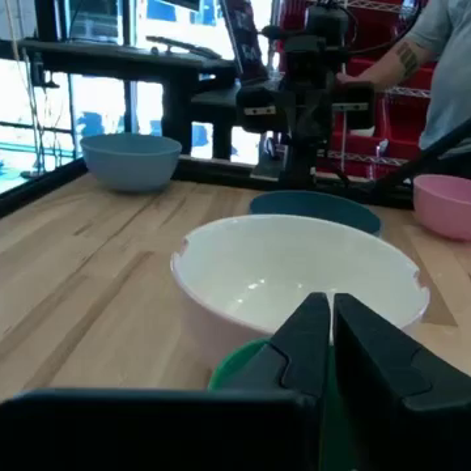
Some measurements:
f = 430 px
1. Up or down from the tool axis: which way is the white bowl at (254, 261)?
down
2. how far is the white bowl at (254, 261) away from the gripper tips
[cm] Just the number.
26.7
